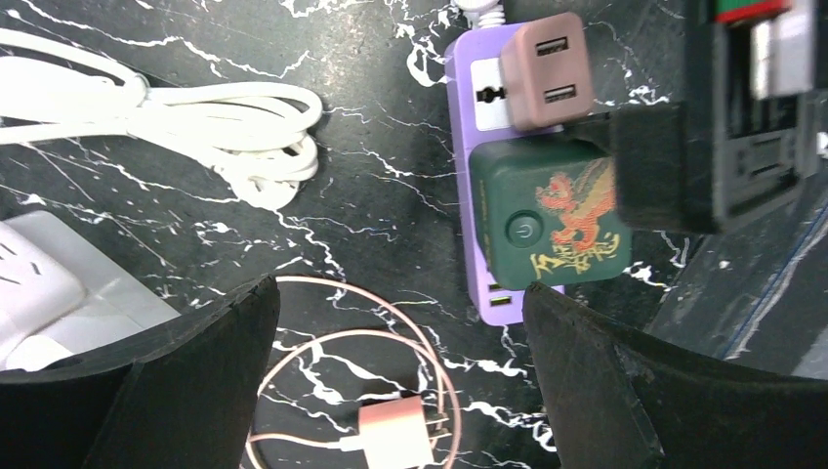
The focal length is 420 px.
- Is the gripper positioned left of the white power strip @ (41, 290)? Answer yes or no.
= no
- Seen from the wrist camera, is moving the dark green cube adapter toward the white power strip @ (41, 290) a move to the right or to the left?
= left
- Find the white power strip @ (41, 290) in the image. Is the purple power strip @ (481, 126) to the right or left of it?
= right
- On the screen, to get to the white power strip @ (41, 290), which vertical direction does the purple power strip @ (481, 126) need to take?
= down
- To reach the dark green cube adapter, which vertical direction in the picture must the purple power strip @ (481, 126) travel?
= down
